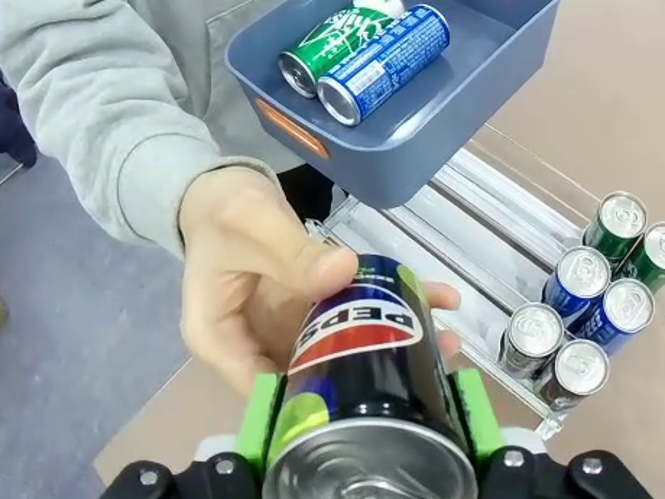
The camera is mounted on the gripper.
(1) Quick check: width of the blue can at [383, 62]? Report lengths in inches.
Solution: 1.9
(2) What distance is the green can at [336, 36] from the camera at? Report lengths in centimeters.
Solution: 45.0
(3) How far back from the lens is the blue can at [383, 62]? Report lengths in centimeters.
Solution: 43.4
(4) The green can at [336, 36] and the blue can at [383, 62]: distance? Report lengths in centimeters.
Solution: 5.6
